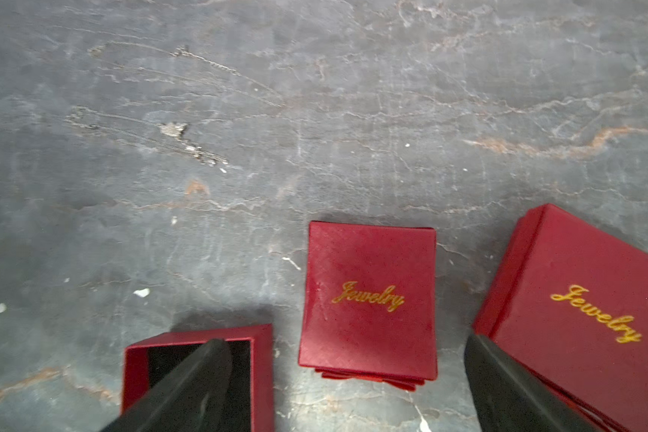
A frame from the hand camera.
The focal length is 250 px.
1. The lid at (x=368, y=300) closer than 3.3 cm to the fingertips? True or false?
false
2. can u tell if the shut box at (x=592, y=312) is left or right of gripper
right
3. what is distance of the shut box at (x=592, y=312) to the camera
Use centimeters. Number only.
13.5
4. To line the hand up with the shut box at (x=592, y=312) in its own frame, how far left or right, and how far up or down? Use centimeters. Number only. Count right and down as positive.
13.1, 2.1
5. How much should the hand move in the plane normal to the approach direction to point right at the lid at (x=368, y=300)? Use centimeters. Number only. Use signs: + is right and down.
1.3, 3.4
